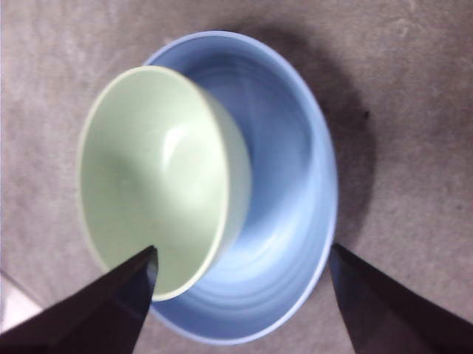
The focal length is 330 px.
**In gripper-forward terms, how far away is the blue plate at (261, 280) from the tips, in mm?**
73 mm

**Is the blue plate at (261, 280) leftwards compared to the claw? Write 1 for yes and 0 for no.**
0

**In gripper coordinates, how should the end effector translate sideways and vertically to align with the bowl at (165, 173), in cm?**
left 6.2 cm, then down 2.2 cm

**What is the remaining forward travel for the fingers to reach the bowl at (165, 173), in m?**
0.143 m

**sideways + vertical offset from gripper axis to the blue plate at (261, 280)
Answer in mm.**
right 12 mm, then down 70 mm

